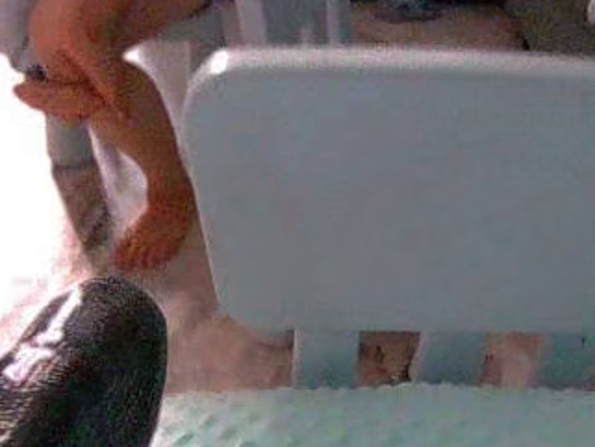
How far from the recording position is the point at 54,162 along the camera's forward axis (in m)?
1.442

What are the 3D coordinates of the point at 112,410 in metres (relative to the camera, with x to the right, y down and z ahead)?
(-0.020, 0.020, 0.082)

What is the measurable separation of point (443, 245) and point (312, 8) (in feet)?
1.635

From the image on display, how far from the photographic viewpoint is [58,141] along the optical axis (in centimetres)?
141.8

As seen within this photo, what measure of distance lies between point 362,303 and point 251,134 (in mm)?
142

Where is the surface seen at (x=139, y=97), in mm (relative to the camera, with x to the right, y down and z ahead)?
(-218, -175, 1092)

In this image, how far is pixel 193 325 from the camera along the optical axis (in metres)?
1.142

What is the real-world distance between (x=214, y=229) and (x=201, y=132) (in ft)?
0.211

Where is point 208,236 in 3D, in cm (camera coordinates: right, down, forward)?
(-5.5, 0.8, 48.0)

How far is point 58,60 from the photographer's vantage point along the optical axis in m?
0.988

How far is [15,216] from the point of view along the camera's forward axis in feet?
4.372

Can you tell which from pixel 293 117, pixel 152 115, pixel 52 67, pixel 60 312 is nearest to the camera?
pixel 60 312

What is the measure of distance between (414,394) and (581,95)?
0.214 metres

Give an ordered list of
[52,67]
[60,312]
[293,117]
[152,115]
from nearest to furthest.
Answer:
[60,312] → [293,117] → [52,67] → [152,115]

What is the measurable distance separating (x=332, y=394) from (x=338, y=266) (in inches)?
3.38

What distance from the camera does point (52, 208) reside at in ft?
4.426

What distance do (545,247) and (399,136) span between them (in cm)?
12.8

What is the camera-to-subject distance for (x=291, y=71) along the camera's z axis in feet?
1.395

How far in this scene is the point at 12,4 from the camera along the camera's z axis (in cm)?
102.5

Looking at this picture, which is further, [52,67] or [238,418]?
[52,67]

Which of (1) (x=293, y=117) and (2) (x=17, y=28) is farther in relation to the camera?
(2) (x=17, y=28)

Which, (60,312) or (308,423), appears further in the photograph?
(308,423)

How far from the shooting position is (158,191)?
4.033ft
